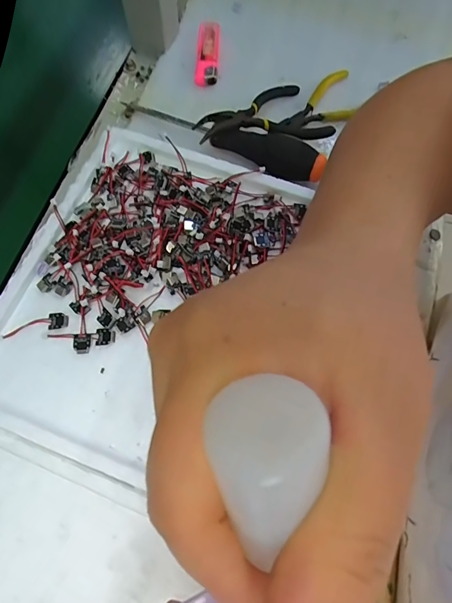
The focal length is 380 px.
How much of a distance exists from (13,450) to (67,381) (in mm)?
53

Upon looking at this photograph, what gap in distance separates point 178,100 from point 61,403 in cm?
30.1

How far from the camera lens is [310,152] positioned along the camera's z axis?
12.74 inches

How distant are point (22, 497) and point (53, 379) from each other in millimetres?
75

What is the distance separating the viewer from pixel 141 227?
30.2 centimetres

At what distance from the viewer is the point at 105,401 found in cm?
26.7

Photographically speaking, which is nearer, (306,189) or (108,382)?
(108,382)

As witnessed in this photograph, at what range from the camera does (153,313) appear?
0.285 meters

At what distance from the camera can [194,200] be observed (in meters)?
0.310

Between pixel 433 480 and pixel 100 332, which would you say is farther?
pixel 100 332

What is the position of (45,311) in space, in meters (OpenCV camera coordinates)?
(-0.135, 0.008, 0.286)

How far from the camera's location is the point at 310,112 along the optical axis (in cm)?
36.4

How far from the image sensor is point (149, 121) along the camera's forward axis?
1.193ft

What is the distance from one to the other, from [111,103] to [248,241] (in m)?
0.210

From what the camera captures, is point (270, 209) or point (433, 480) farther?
point (270, 209)

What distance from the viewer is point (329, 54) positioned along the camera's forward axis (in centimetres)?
51.7

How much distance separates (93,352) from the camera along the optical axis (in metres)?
0.276

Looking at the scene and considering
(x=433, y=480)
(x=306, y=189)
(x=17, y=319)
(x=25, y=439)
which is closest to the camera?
(x=433, y=480)

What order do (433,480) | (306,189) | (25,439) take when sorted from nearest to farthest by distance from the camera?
1. (433,480)
2. (25,439)
3. (306,189)

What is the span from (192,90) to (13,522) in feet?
1.270

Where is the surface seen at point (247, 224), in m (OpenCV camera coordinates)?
(0.017, -0.061, 0.303)

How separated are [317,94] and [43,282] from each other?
0.306 meters

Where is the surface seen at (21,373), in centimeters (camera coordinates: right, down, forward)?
(-14.5, 5.1, 27.0)
